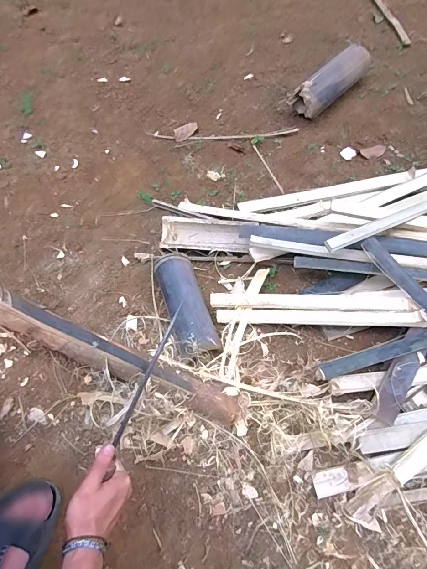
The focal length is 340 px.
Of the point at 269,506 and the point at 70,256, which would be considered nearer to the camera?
the point at 269,506

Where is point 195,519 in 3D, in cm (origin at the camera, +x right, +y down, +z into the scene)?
(-3.1, 40.6, 58.9)

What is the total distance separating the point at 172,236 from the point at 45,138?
58.2cm

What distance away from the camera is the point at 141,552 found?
56.0 cm

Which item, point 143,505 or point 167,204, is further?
point 167,204

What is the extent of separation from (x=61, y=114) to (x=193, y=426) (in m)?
1.05

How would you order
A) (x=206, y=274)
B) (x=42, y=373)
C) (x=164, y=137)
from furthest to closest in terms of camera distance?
(x=164, y=137) > (x=206, y=274) > (x=42, y=373)

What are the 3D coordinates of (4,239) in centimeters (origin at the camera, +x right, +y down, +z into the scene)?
(-53.9, -11.7, 87.9)

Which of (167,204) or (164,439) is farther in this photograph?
(167,204)

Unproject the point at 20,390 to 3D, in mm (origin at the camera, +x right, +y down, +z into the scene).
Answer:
(-390, 214, 688)

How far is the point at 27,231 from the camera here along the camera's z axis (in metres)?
0.89

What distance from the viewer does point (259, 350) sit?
2.440 ft

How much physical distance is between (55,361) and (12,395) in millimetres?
98

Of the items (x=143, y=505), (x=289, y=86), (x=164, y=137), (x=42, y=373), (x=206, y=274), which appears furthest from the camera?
(x=289, y=86)

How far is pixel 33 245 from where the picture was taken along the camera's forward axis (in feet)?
2.88

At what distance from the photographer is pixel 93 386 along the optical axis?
68.8 cm

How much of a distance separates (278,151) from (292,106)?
17.8cm

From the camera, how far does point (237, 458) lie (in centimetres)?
63.7

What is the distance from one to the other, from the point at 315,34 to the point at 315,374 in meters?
1.33

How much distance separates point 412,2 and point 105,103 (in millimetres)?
1393

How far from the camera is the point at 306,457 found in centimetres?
63.8

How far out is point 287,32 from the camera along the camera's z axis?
133.8cm

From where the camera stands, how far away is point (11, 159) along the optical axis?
40.22 inches
